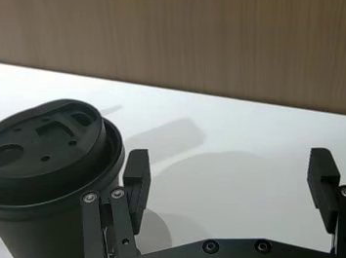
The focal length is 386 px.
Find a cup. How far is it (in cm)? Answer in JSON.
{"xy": [38, 237], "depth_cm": 20.1}
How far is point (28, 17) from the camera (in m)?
0.507
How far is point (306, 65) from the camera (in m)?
0.414
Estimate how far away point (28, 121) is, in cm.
23.3
